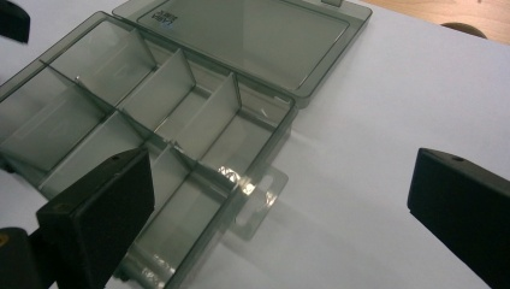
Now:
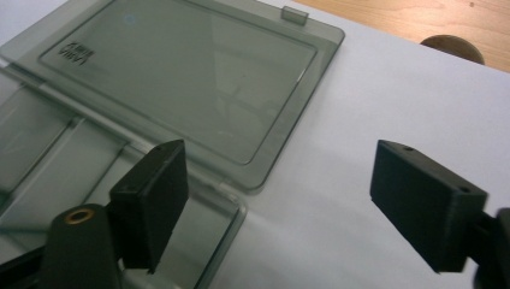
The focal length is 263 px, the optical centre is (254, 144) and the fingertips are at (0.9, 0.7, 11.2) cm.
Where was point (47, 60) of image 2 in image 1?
[143, 21]
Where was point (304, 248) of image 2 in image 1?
[336, 157]
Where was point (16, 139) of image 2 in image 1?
[122, 68]
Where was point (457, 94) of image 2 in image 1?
[464, 58]
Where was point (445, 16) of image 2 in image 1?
[456, 9]
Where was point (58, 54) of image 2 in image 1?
[151, 18]
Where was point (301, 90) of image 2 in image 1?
[336, 49]
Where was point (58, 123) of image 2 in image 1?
[148, 64]
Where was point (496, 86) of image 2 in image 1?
[497, 53]
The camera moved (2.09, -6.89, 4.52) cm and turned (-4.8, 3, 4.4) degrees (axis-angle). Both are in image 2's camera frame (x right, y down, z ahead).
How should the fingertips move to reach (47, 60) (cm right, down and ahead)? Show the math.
In image 1: (143, 21)
Lens distortion: small
Without the rotation = (143, 21) rotated by (4.8, -3, -4.4) degrees = (110, 0)
Parallax in x = 110 − 47 = 63 px
Pixels from centre = 110 − 254 = -144 px
Depth = (focal length × move right − pixels from centre × move ahead) / parallax = (263 × 2.09 − (-144) × 4.52) / 63 = (549.67 − (-650.88)) / 63 = 1200.55 / 63 = 19.1 cm
Right of the camera ≈ -15.3 cm
Down from the camera ≈ -6.1 cm
Offset = (right, down, depth) − fingertips = (-15.3, -6.1, 19.1) − (0.9, 0.7, 11.2) = (-16.2, -6.8, 7.9) cm
If I closed now, would that point be between the fingertips? no
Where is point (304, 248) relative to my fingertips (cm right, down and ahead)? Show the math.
In image 1: (336, 157)
Lens distortion: small
Without the rotation = (336, 157) rotated by (4.8, -3, -4.4) degrees = (321, 129)
Parallax in y = 129 − 248 = -119 px
Pixels from centre = 129 − 144 = -15 px
Depth = (focal length × move down − pixels from centre × move ahead) / parallax = (263 × (-6.89) − (-15) × 4.52) / (-119) = (-1812.07 − (-67.8)) / (-119) = -1744.27 / (-119) = 14.7 cm
Right of the camera = (x − centre x) × depth / focal length = (304 − 254) × 14.7 / 263 = 2.8 cm
Down from the camera = (y − centre y) × depth / focal length = (248 − 144) × 14.7 / 263 = 5.8 cm
Offset = (right, down, depth) − fingertips = (2.8, 5.8, 14.7) − (0.9, 0.7, 11.2) = (1.9, 5.1, 3.5) cm
If I closed now, would that point be between the fingertips? no
